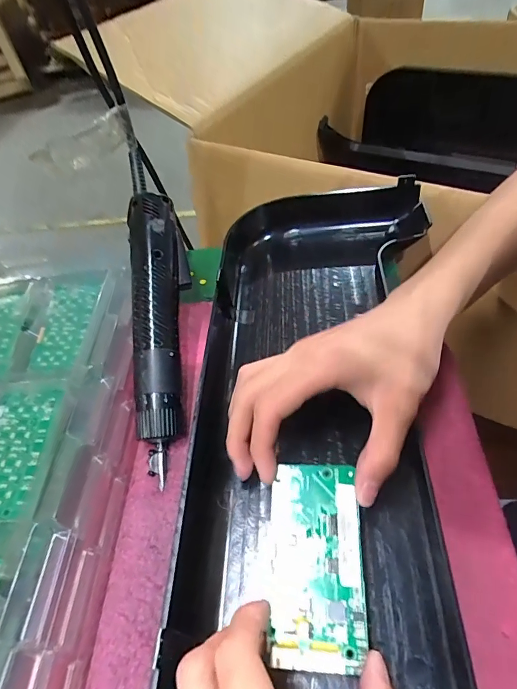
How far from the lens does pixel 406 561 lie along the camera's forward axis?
0.754ft

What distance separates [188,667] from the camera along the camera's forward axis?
16.9cm

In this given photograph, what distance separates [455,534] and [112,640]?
0.656 feet

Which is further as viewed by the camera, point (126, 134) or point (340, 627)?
point (126, 134)

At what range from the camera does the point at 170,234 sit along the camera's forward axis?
32.9 cm

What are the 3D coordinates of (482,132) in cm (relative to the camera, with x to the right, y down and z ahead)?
(45.1, -42.8, 83.4)

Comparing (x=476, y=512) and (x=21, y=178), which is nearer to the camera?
(x=476, y=512)

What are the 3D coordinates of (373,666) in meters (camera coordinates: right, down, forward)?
(0.051, 0.143, 0.183)

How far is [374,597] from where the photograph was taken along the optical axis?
0.722 feet

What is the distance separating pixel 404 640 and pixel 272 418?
12.7 cm

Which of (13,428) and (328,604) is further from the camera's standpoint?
(13,428)

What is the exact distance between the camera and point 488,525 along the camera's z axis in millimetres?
237

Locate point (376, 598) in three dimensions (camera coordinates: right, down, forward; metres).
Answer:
(0.063, 0.135, 0.220)

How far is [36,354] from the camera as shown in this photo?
1.081 ft

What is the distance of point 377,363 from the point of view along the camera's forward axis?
0.229 meters

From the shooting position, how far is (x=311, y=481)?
0.238 m

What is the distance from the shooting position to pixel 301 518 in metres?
0.226

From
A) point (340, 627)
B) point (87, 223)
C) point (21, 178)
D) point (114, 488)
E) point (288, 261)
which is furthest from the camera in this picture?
point (87, 223)

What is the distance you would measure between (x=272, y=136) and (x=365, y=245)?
88.4 centimetres

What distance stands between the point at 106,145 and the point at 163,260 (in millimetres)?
109

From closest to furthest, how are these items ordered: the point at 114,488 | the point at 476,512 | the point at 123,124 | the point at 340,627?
the point at 340,627 < the point at 476,512 < the point at 114,488 < the point at 123,124

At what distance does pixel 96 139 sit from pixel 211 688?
13.99 inches

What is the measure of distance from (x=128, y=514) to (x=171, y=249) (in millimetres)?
196
